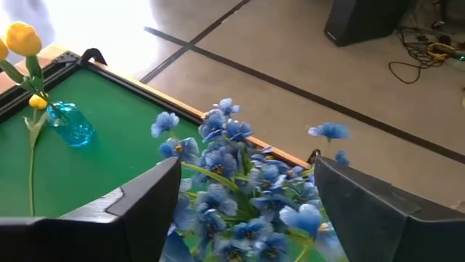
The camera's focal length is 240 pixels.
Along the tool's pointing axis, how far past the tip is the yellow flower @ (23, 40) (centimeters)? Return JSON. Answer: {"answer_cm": 20.9}
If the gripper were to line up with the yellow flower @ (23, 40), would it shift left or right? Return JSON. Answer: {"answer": "left"}
